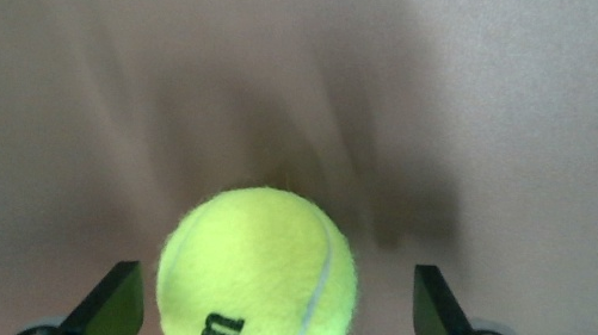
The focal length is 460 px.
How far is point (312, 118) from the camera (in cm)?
17.9
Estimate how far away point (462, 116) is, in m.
0.17
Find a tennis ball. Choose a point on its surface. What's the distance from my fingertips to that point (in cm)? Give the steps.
Where the fingertips would meet: at (282, 275), depth ~ 16.4 cm
Tennis ball: at (256, 281), depth ~ 13.2 cm
Forward = object depth - fingertip depth = 13.2 - 16.4 = -3.2 cm
Right of the fingertips ~ -0.6 cm
Down from the fingertips ~ -1.0 cm
Distance = sqrt(forward**2 + right**2 + down**2) = sqrt((-3.2)**2 + (-0.6)**2 + (-1.0)**2) = 3.4 cm
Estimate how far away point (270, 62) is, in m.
0.18
